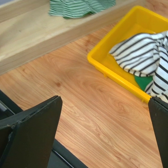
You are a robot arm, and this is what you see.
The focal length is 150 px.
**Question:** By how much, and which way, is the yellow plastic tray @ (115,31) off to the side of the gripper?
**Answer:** 3.0 centimetres to the right or so.

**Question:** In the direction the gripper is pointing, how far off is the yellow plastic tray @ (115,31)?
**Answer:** It's 31.5 centimetres.

